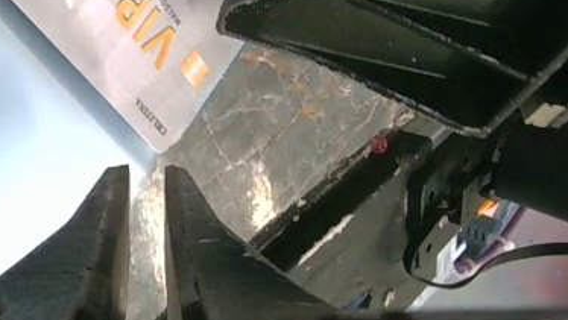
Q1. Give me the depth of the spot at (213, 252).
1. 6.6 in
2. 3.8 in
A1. 2. 3.8 in

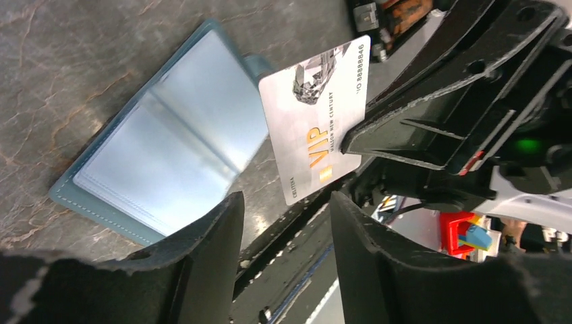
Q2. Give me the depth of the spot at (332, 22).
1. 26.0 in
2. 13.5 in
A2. 2. 13.5 in

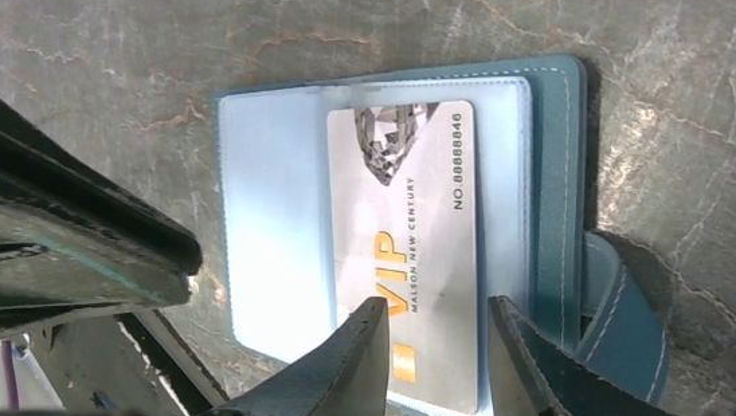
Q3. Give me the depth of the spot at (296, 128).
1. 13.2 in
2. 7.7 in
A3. 2. 7.7 in

